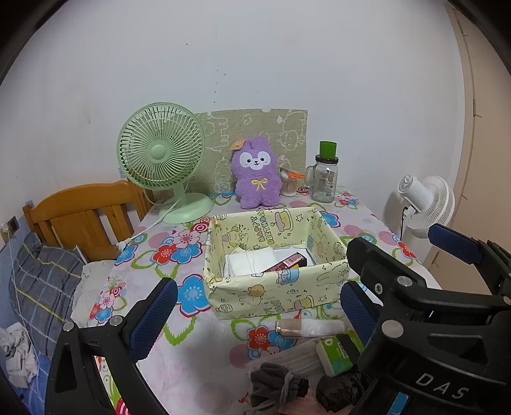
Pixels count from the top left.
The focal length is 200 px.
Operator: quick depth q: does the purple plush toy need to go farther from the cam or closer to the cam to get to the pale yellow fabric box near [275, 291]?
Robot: closer
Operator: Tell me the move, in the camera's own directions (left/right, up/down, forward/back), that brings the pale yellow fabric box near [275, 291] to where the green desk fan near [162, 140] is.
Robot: 230 mm to the left / 266 mm up / 129 mm forward
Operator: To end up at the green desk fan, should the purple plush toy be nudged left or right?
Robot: left
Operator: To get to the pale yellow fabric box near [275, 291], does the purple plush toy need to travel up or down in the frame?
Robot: down
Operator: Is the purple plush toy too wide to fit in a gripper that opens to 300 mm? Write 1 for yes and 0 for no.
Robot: 0
